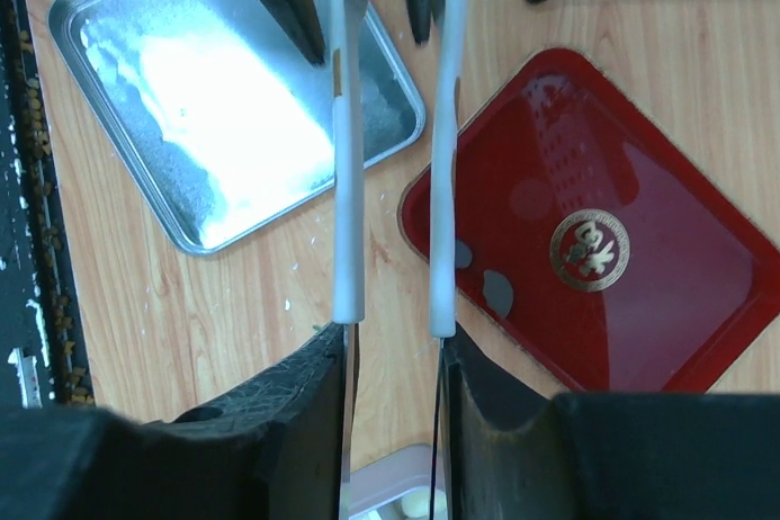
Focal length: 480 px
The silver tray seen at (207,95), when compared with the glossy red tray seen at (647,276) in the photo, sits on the left.
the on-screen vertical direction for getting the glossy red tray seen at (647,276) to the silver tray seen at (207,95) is up
